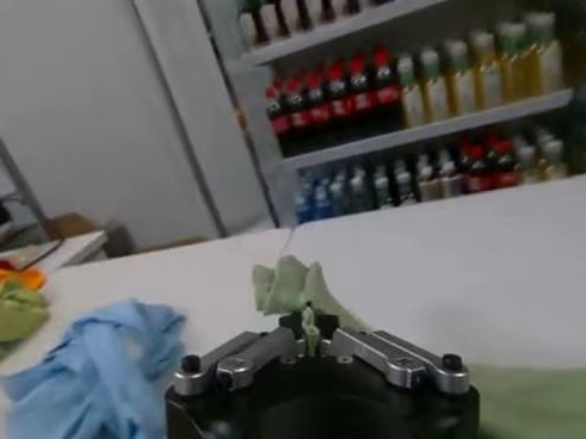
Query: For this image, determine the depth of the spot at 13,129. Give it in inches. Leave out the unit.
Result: 87.6
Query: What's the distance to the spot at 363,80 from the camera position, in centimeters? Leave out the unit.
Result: 120.4
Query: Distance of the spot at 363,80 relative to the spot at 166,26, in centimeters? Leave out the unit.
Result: 112.2
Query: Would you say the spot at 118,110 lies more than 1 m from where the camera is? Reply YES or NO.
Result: YES.
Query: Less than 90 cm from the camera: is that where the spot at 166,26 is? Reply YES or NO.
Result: NO.
